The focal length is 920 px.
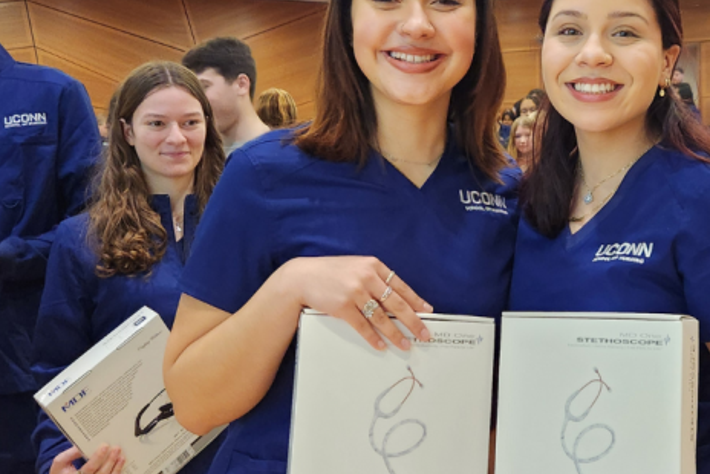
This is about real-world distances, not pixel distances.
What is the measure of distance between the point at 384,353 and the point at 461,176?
28 cm

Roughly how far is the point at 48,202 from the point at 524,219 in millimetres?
1333

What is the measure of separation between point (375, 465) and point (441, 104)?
1.53 ft

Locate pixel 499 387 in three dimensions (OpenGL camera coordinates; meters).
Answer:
(0.16, -0.16, -1.00)

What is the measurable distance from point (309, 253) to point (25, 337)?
118 centimetres

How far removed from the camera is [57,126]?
217 centimetres

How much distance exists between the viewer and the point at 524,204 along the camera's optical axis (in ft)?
3.82

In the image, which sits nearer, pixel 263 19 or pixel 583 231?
pixel 583 231

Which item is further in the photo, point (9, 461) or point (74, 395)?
point (9, 461)

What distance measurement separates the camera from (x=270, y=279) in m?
1.05

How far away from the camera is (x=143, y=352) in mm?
1627

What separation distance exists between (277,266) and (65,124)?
124 centimetres

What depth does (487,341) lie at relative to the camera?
0.99 metres

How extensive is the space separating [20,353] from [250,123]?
44.9 inches

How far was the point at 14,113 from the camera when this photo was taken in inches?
84.0

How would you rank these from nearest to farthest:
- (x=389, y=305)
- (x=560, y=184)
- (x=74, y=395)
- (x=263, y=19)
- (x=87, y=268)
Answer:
(x=389, y=305), (x=560, y=184), (x=74, y=395), (x=87, y=268), (x=263, y=19)

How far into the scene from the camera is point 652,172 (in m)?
1.07

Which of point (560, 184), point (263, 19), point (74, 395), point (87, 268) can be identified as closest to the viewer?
point (560, 184)

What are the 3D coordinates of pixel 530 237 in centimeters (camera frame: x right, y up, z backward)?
(22, 0, -113)

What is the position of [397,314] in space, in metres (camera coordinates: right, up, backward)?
(0.05, -0.08, -0.96)

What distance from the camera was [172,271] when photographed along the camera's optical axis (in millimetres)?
1918

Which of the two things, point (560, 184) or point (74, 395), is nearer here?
point (560, 184)

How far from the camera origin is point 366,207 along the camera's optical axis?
110 cm
